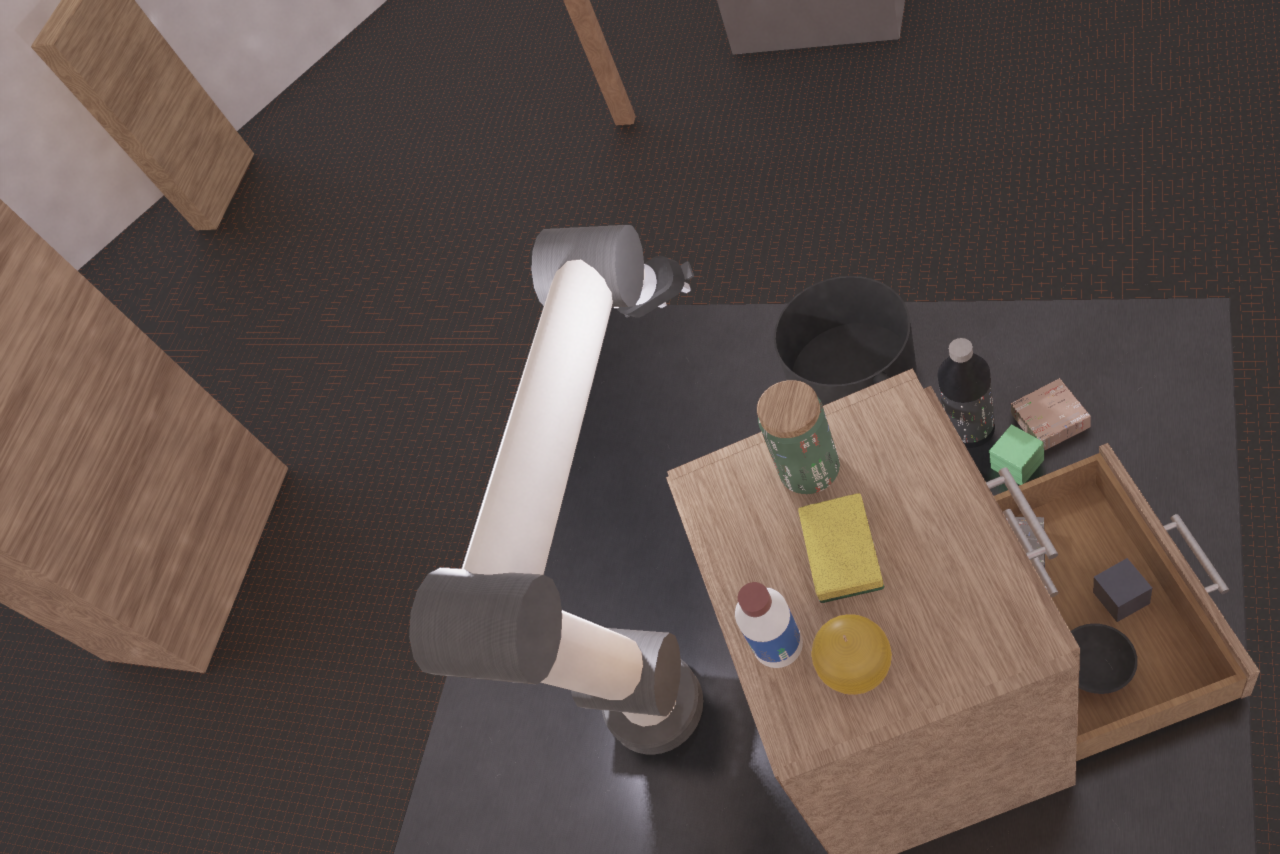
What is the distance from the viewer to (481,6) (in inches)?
168.37

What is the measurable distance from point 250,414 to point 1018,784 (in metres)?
2.736

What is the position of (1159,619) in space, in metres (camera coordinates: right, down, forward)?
(0.648, 0.240, 1.456)

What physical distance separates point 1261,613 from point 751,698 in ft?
5.443

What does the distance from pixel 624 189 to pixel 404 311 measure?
76.4 centimetres

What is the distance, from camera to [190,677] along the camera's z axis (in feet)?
10.012

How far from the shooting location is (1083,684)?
143.0 centimetres

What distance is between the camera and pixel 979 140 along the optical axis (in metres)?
3.235

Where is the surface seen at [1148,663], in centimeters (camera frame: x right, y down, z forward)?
(62.4, 29.0, 143.2)

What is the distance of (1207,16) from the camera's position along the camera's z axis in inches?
127.19

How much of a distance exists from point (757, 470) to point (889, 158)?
2235mm

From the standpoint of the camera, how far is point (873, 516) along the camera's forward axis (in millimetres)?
1222

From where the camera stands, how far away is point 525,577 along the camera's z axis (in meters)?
1.118

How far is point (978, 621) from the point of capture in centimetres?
113.0

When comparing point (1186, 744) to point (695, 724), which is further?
point (695, 724)

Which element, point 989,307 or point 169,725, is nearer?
point 989,307

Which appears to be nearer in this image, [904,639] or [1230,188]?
[904,639]
